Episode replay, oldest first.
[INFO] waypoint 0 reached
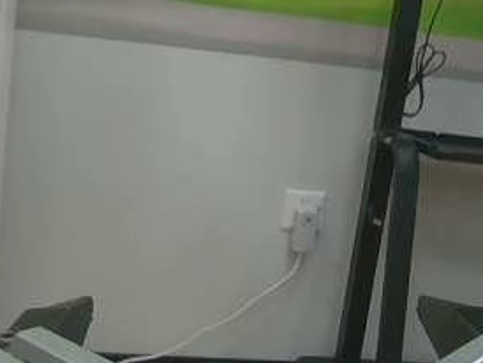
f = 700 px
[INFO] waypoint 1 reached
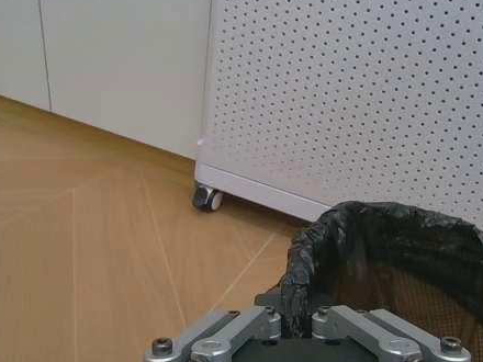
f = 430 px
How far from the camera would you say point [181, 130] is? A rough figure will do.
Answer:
Point [181, 130] sits 0.9 m from the camera.
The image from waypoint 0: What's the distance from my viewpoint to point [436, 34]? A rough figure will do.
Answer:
In camera coordinates, point [436, 34] has a depth of 1.4 m.
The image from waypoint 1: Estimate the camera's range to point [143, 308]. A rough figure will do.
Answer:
In camera coordinates, point [143, 308] has a depth of 0.6 m.
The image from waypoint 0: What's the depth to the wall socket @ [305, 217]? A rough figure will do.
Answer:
Relative to the camera, the wall socket @ [305, 217] sits at a depth of 1.4 m.
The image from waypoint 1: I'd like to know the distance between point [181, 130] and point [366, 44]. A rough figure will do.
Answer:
In the real scene, point [181, 130] and point [366, 44] are separated by 0.4 m, point to point.
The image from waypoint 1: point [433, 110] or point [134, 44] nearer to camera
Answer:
Of point [433, 110] and point [134, 44], the lower depth value goes to point [433, 110].
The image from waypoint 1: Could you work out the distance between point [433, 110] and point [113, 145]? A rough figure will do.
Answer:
Taking depth into account, point [433, 110] and point [113, 145] are 0.8 m apart.
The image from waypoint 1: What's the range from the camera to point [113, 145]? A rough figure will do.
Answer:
Point [113, 145] appears at a camera distance of 1.1 m.
